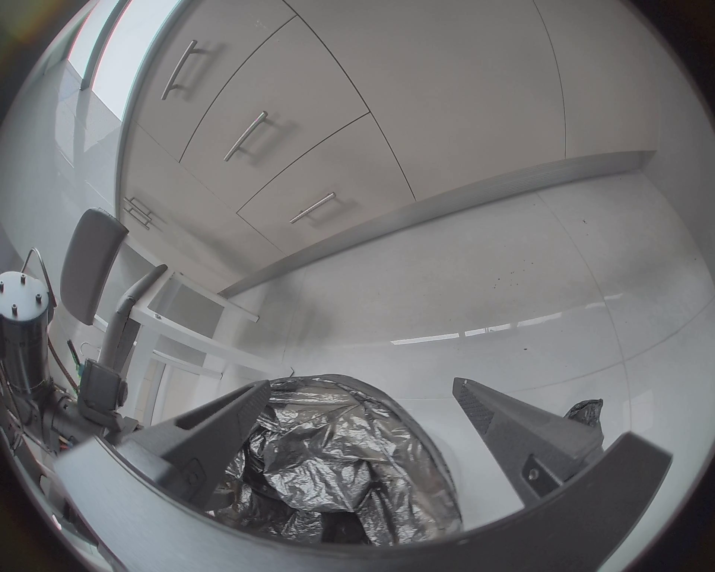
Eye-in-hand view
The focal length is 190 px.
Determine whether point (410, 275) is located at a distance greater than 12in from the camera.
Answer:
Yes
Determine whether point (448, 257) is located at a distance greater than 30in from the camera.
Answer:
No
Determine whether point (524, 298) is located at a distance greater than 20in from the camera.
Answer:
No
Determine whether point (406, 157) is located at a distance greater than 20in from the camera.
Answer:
No
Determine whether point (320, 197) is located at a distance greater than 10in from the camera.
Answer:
Yes
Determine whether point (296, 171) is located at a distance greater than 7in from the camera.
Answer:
Yes
